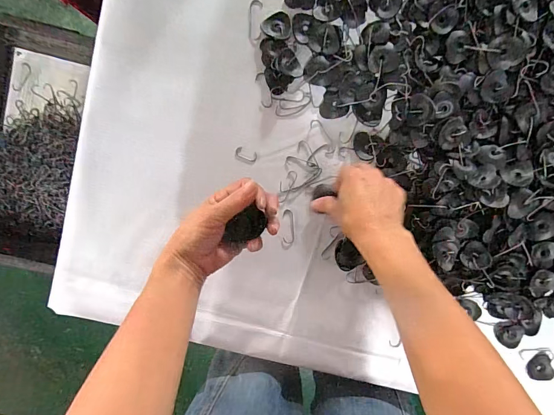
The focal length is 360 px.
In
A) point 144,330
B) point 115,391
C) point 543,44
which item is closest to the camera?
point 115,391

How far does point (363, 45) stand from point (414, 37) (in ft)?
0.189

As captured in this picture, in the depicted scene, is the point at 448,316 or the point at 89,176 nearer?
the point at 448,316

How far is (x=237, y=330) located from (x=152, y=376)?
0.603ft

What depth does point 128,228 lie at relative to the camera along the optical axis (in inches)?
17.77

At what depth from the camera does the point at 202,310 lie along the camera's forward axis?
17.92 inches

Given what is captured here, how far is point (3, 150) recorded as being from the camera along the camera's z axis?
60.6 cm

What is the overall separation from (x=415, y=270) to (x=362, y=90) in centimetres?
23.3

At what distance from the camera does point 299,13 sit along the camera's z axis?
1.434ft

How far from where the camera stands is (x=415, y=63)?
1.383 feet

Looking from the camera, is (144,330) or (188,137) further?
(188,137)

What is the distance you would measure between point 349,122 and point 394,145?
0.062 m

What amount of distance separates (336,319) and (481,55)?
361mm

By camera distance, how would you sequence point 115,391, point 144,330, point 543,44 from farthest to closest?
point 543,44
point 144,330
point 115,391

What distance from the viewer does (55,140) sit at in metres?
0.617

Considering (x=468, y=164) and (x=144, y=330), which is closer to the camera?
(x=144, y=330)

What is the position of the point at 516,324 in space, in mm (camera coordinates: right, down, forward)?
(314, 152, 446)

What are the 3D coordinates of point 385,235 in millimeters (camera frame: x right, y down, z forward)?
(102, 27, 331)

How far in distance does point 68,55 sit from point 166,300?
1.661ft

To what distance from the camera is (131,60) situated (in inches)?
16.99

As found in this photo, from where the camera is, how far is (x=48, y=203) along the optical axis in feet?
1.980

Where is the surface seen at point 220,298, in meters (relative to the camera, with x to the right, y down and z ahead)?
(-0.072, 0.119, 0.459)

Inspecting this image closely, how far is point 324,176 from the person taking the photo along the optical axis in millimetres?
447
